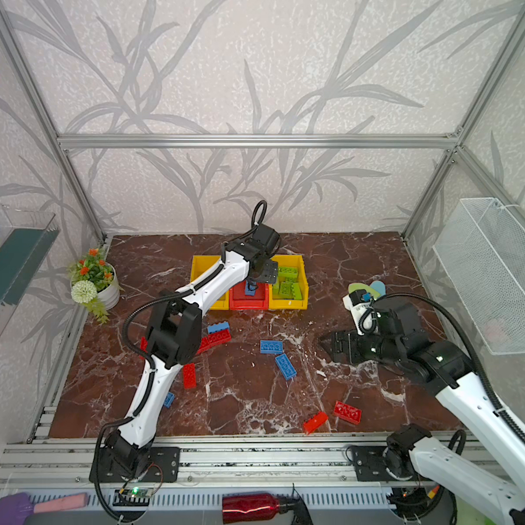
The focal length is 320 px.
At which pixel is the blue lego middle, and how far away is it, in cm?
(273, 347), 92.5 cm
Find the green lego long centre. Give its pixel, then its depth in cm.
(289, 290), 103.3 cm
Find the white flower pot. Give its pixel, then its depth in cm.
(110, 295), 95.3 cm
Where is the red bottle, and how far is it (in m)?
(236, 506), 0.665 m
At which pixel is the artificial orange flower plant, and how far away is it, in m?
(91, 277), 0.924 m
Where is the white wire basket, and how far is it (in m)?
(510, 309), 0.779 m
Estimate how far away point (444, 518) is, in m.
0.690
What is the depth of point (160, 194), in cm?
113.5
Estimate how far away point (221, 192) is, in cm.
113.1
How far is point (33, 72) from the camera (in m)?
0.827
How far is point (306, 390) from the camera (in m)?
0.864
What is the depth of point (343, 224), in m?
1.245
